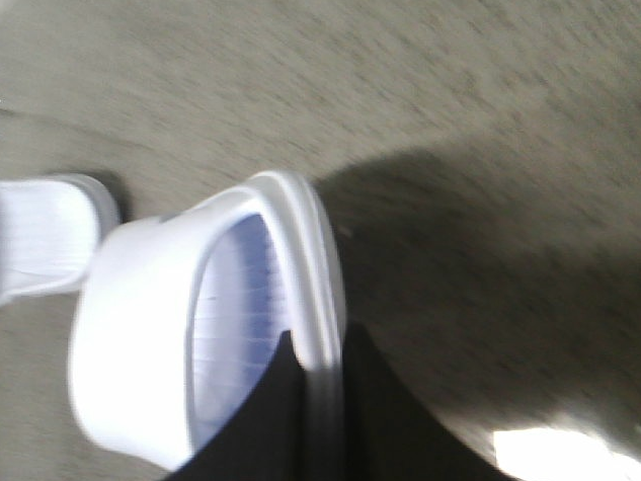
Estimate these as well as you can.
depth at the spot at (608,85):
0.158 m.
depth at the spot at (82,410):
0.140 m.
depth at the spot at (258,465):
0.066 m.
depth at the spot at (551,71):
0.170 m.
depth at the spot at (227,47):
0.301 m.
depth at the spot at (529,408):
0.164 m.
